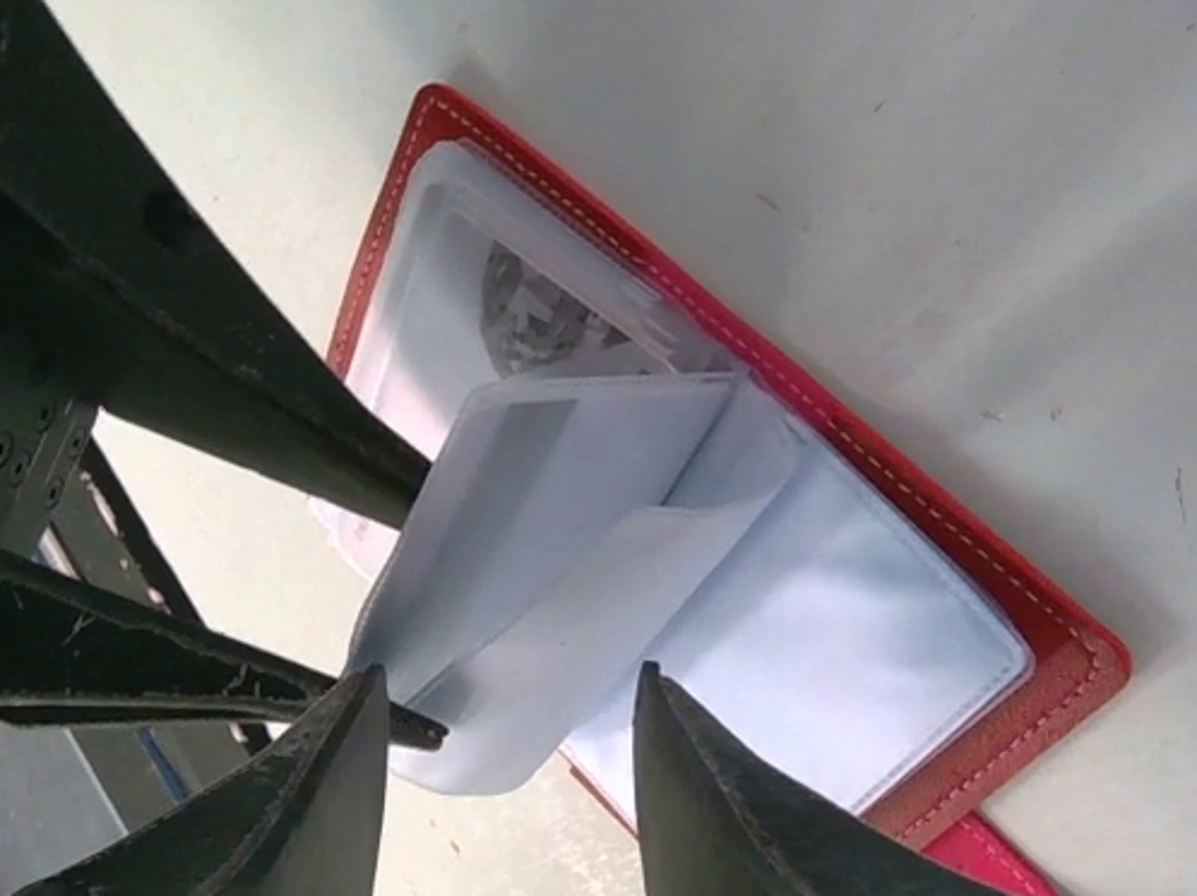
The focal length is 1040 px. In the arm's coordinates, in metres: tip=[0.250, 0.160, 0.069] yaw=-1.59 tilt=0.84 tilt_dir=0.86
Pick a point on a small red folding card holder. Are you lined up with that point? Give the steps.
Small red folding card holder: at (924, 810)
Where the gripper would land if lowered vertically: (652, 611)
Gap right in the picture ≈ 0.043 m
Gap up in the picture ≈ -0.033 m
Picture right, in the arm's axes = (cos(yaw), sin(yaw)) = (cos(-1.59), sin(-1.59)) = (-0.019, -1.000)
Picture up, in the arm's axes = (-sin(yaw), cos(yaw)) = (1.000, -0.019)
Move = gap right × picture right + gap up × picture up = 0.043 × (-0.019, -1.000) + (-0.033) × (1.000, -0.019) = (-0.034, -0.042) m
Target = tip + move = (0.250, 0.160) + (-0.034, -0.042) = (0.216, 0.118) m
Length of the move = √((-0.034)² + (-0.042)²) = 0.054 m
Lined up (within 0.02 m)? 0.054 ≥ 0.02, so no
